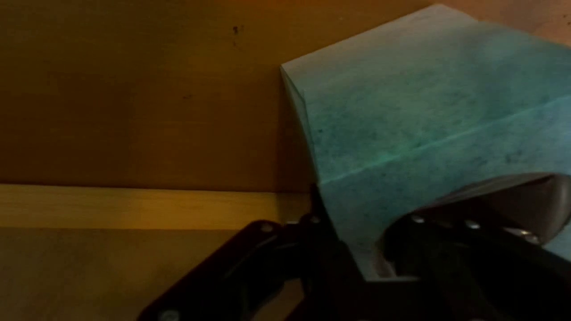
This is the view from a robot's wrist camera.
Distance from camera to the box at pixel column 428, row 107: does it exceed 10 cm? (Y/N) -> Y.
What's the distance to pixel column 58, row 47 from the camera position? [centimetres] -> 20.3 cm.
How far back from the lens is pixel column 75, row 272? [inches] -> 7.8 in.
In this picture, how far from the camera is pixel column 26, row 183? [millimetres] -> 255 mm.
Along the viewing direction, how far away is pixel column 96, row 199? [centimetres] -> 25.0 cm.
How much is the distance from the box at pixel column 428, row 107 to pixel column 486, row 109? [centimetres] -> 2.0 cm.
